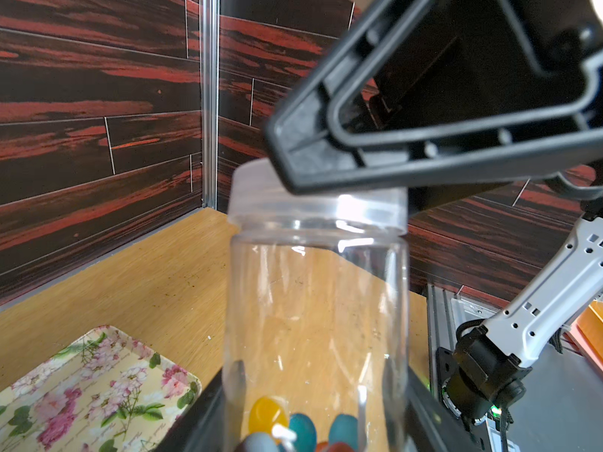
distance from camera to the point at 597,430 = 428 mm.
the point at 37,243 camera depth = 457 mm.
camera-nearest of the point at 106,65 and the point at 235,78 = The point at 106,65.
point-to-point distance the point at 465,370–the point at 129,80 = 771 mm.
